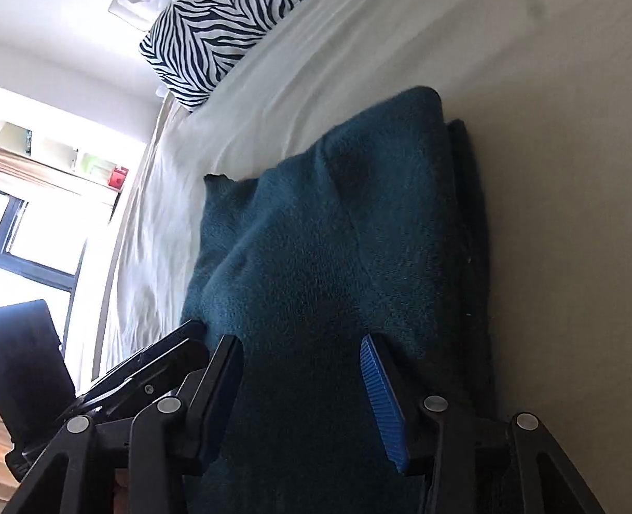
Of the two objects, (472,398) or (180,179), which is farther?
(180,179)

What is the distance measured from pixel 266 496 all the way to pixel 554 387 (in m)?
0.14

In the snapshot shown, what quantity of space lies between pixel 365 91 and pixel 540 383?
0.23 meters

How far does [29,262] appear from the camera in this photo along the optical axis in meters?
1.94

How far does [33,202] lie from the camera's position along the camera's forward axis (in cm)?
199.6

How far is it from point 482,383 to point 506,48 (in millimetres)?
184

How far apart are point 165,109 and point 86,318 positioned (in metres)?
1.78

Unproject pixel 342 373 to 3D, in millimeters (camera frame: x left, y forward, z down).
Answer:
(-12, 139, 52)

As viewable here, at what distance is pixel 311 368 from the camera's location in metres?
0.15

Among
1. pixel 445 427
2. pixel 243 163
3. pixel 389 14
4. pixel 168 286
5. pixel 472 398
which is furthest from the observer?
pixel 168 286

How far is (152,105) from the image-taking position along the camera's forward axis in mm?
2026

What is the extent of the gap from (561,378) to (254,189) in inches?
10.07

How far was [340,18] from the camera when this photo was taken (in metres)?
0.30

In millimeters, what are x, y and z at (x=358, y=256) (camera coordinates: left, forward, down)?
(-20, 150, 0)

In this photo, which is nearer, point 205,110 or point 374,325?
point 374,325

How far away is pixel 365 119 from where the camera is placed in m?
0.17

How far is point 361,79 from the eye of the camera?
0.24 meters

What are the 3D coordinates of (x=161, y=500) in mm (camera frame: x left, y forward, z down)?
(28, 43, 46)

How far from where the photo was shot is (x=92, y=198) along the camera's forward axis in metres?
2.27

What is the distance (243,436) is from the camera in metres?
0.15

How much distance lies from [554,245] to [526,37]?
0.433 feet

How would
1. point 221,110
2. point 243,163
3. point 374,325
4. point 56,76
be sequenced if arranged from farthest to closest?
1. point 56,76
2. point 221,110
3. point 243,163
4. point 374,325

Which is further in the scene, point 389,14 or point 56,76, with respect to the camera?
point 56,76
